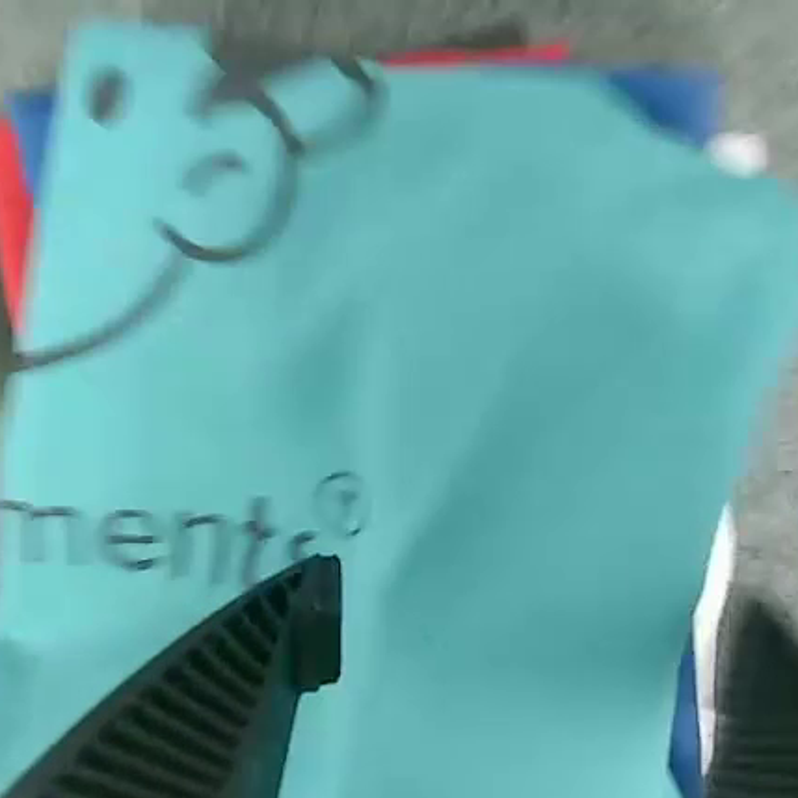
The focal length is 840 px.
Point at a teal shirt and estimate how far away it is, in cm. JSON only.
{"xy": [475, 371], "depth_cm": 16.3}
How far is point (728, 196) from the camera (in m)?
0.16
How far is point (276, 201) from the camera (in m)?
0.17
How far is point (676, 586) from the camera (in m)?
0.16
